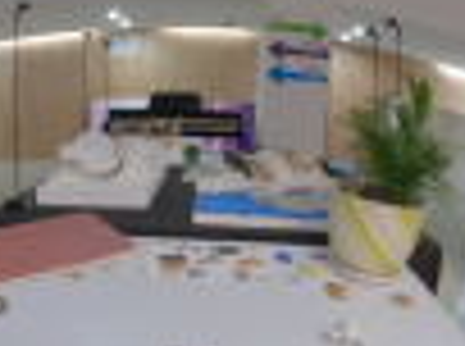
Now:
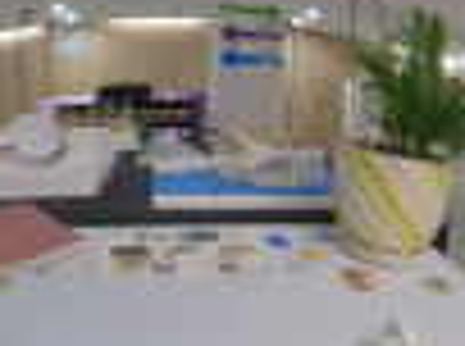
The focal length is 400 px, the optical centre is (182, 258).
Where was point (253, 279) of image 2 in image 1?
[258, 286]
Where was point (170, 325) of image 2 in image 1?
[194, 311]
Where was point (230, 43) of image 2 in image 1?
[277, 59]
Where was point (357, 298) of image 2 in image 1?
[332, 304]
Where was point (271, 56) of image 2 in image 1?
[316, 74]
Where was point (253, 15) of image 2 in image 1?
[299, 33]
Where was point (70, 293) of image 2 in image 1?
[127, 286]
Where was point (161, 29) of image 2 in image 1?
[213, 39]
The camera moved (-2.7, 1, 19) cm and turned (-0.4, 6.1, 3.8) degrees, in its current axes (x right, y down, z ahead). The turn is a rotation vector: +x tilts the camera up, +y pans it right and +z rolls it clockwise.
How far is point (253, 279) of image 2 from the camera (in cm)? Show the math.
Same point in image 1: (258, 286)
Lens distortion: small
Corrected for the turn = (258, 286) rotated by (0.4, -6.1, -3.8) degrees = (216, 279)
Shift in x = 216 - 253 = -37 px
Pixels from centre = 216 - 182 = 34 px
Depth = (focal length * move right - pixels from centre * move ahead) / shift = (400 * (-2.7) - 34 * 19) / (-37) = (-1080 - 646) / (-37) = -1726 / (-37) = 46.6 cm
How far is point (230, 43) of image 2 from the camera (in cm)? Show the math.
Same point in image 1: (277, 59)
Lens distortion: too large to triangulate
Depth ~ 320.5 cm
